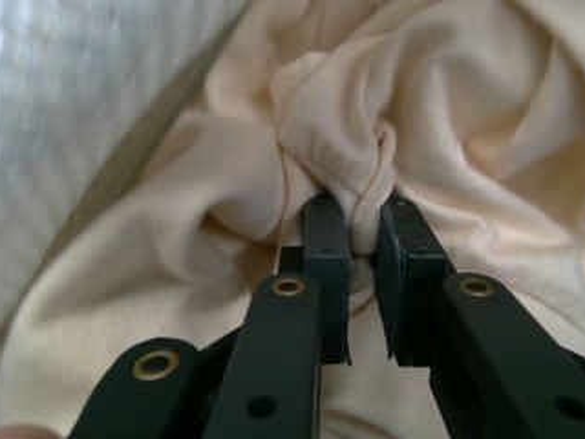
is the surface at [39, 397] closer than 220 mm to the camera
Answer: yes
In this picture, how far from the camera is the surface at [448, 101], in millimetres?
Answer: approximately 100 mm
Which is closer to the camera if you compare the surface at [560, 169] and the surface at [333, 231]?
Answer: the surface at [333, 231]
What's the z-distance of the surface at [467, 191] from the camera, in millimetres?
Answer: approximately 105 mm
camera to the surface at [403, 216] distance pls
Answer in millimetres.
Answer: approximately 92 mm
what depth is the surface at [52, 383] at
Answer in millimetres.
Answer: approximately 93 mm
